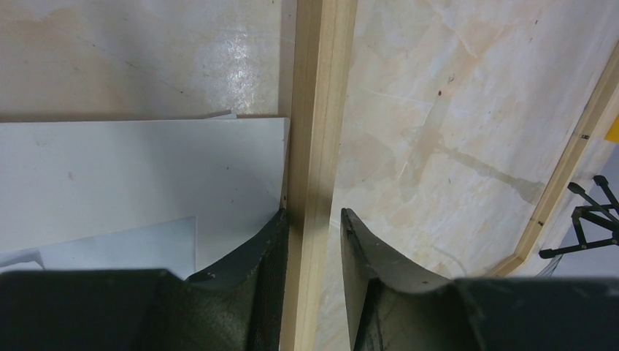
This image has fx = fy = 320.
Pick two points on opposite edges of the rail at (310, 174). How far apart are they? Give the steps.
Physical span ≈ 2.1 cm
Edges: (287, 173), (335, 176)
Apparent span = √((335 − 287)² + (176 − 173)²) = 48 px
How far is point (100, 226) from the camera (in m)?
0.102
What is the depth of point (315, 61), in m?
0.115
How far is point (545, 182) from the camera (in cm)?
39.4
